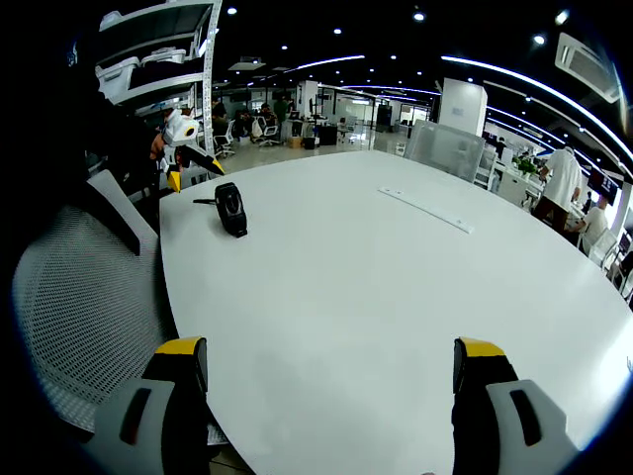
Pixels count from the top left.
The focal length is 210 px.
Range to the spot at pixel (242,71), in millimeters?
4297 millimeters
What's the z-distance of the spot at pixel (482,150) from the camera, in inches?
31.7 inches
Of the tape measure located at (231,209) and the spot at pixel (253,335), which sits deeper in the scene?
the tape measure located at (231,209)
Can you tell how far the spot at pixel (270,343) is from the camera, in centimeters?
21.7 centimeters
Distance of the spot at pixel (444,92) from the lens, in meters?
3.301 meters
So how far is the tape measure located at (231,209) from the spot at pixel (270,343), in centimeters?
25.8 centimeters
